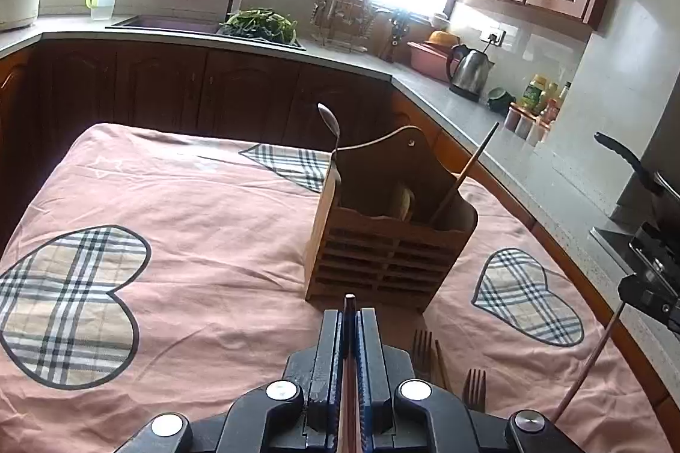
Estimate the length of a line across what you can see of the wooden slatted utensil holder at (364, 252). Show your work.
Actual size ~ 18.5 cm
Opposite edges: (384, 303), (403, 127)
Size in the image = sqrt((403 - 384)**2 + (303 - 127)**2) = 177 px
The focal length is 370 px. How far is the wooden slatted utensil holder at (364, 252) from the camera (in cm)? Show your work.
Distance = focal length * actual size / size in the image = 370 * 18.5 / 177 = 38.7 cm
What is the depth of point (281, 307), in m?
0.361
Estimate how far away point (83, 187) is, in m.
0.401
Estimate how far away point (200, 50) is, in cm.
115.2
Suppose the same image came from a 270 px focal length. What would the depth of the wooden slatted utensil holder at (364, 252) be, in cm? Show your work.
Distance = focal length * actual size / size in the image = 270 * 18.5 / 177 = 28.2 cm
